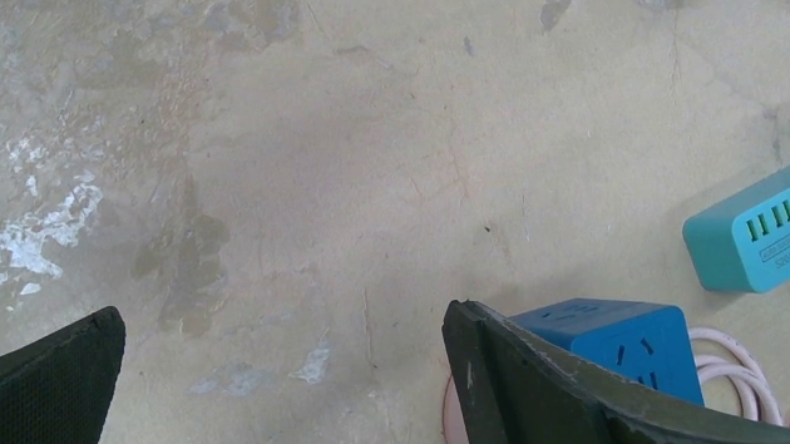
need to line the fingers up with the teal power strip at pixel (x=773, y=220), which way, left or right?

right

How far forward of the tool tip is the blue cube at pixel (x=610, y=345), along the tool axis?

about 1in

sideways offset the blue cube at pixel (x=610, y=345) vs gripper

right 5in

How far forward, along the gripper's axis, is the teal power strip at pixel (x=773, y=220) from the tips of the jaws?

about 5in

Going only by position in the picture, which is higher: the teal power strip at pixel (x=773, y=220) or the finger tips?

the teal power strip at pixel (x=773, y=220)

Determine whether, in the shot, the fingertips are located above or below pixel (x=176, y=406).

above

